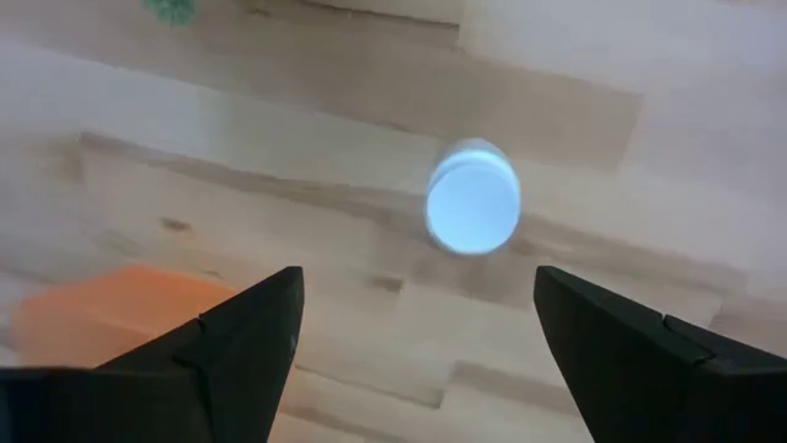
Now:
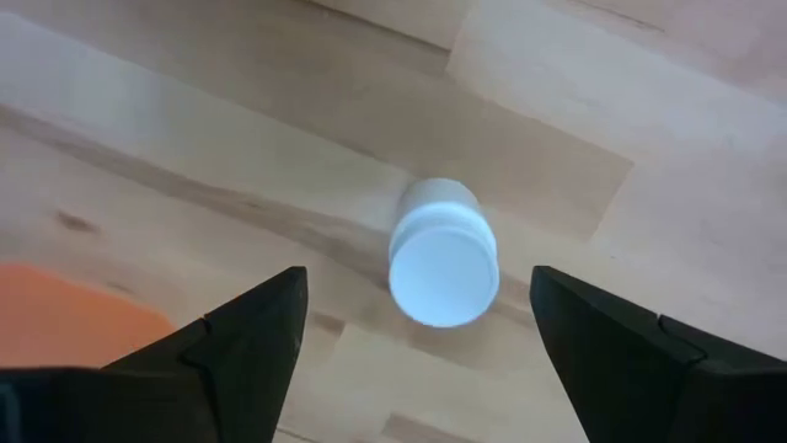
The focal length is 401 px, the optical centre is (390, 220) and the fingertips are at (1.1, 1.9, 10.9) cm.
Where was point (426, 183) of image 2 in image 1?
[454, 146]
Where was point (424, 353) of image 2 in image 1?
[478, 301]
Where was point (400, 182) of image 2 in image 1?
[433, 149]
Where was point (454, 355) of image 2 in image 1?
[504, 298]
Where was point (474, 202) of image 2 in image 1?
[496, 153]
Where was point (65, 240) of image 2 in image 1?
[170, 241]
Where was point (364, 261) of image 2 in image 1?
[411, 224]
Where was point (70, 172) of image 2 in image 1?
[167, 185]
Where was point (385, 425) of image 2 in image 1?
[451, 373]
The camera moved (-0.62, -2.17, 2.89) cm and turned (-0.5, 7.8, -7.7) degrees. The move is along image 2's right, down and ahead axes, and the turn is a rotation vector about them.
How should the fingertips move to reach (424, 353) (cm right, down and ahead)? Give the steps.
Match in image 1: (478, 301)
Lens distortion: small
Corrected for the turn = (478, 301) rotated by (0.5, -7.8, 7.7) degrees = (411, 303)
Parallax in y = 303 − 353 = -50 px
Pixels from centre = 303 − 220 = 83 px
Depth = (focal length × move down − pixels from centre × move ahead) / parallax = (401 × (-2.17) − 83 × 2.89) / (-50) = (-870.17 − 239.87) / (-50) = -1110.04 / (-50) = 22.2 cm
Right of the camera = (x − centre x) × depth / focal length = (424 − 390) × 22.2 / 401 = 1.9 cm
Down from the camera = (y − centre y) × depth / focal length = (353 − 220) × 22.2 / 401 = 7.4 cm
Offset = (right, down, depth) − fingertips = (1.9, 7.4, 22.2) − (1.1, 1.9, 10.9) = (0.8, 5.5, 11.3) cm
If I closed now, would that point be between the fingertips? no
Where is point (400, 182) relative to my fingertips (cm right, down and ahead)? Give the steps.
Match in image 1: (433, 149)
Lens distortion: small
Corrected for the turn = (433, 149) rotated by (0.5, -7.8, 7.7) degrees = (388, 149)
Parallax in y = 149 − 182 = -33 px
Pixels from centre = 149 − 220 = -71 px
Depth = (focal length × move down − pixels from centre × move ahead) / parallax = (401 × (-2.17) − (-71) × 2.89) / (-33) = (-870.17 − (-205.19)) / (-33) = -664.98 / (-33) = 20.2 cm
Right of the camera = (x − centre x) × depth / focal length = (400 − 390) × 20.2 / 401 = 0.5 cm
Down from the camera = (y − centre y) × depth / focal length = (182 − 220) × 20.2 / 401 = -1.9 cm
Offset = (right, down, depth) − fingertips = (0.5, -1.9, 20.2) − (1.1, 1.9, 10.9) = (-0.6, -3.8, 9.3) cm
If I closed now, would that point be between the fingertips? no
